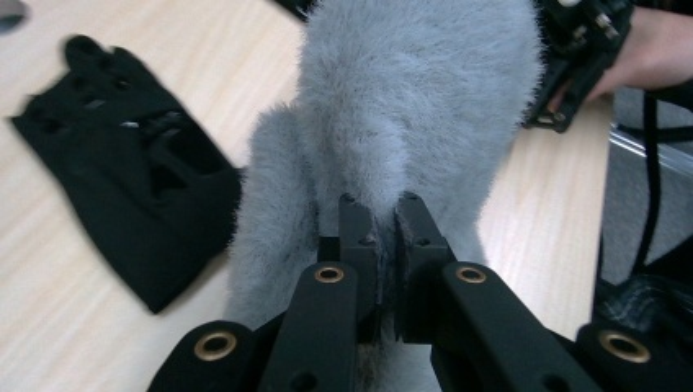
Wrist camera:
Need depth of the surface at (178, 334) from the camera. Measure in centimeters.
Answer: Looks like 20.7 cm.
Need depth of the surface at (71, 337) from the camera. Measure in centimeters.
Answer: Looks like 19.9 cm.
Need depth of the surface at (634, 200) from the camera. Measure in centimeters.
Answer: Looks like 104.6 cm.
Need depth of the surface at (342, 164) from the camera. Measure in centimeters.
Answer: Looks like 11.5 cm.
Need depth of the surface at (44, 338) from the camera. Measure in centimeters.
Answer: Looks like 19.7 cm.
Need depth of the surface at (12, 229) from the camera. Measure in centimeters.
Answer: Looks like 21.9 cm.
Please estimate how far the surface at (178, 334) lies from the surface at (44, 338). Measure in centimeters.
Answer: It comes to 7.1 cm.
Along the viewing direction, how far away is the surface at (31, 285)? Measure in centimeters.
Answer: The surface at (31, 285) sits about 20.7 cm away.
